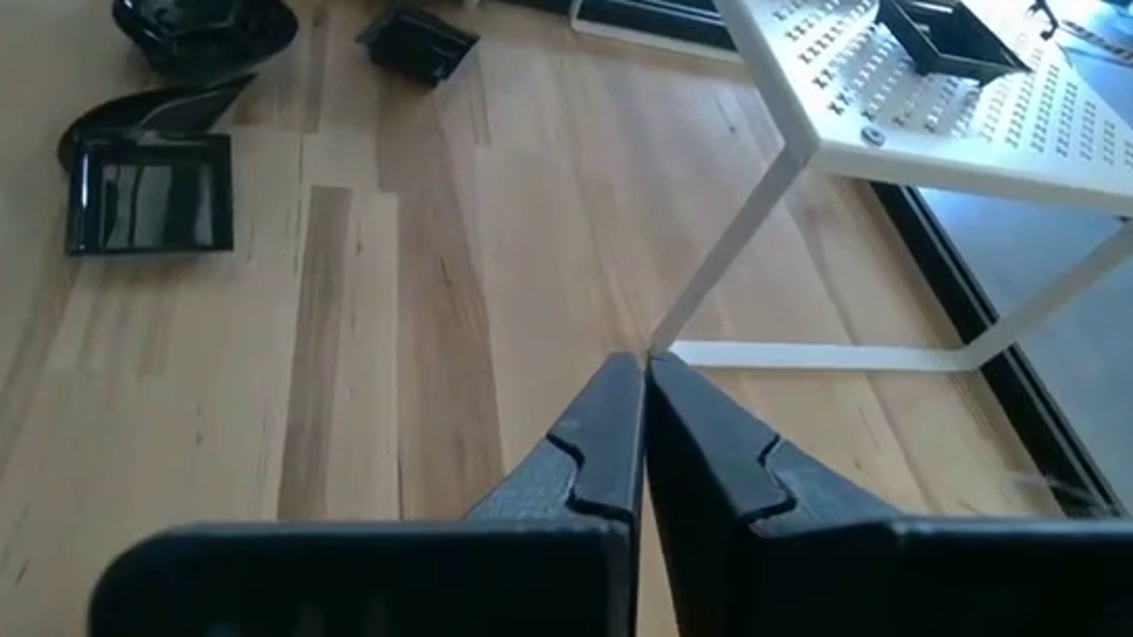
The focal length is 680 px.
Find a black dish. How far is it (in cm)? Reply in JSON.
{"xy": [207, 21], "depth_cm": 37.4}
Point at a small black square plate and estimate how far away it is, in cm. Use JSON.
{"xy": [150, 177], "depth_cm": 30.6}
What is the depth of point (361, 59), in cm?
43.0
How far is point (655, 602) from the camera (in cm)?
27.4
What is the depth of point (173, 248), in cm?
29.3
